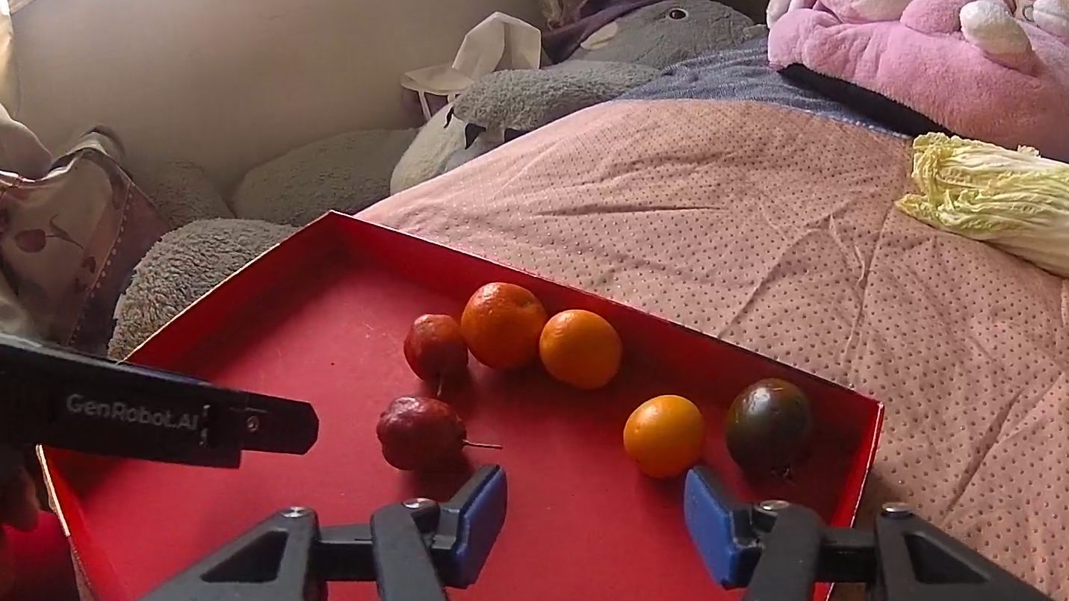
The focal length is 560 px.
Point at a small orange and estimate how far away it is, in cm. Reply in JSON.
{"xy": [665, 431], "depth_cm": 20.0}
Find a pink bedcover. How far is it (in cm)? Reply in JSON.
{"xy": [1039, 427], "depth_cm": 20.2}
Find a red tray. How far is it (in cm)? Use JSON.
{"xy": [595, 552], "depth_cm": 19.1}
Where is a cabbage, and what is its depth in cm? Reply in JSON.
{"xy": [1018, 218], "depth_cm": 28.0}
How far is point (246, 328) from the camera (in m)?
0.285
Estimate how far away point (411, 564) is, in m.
0.075
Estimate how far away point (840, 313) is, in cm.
27.2
